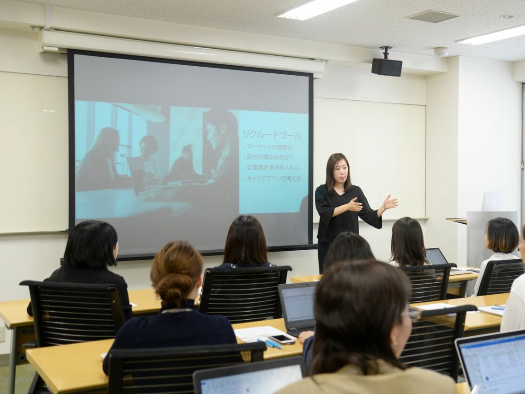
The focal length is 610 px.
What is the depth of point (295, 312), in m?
2.799
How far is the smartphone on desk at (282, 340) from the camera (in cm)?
283.4
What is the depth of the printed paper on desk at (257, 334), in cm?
293.2
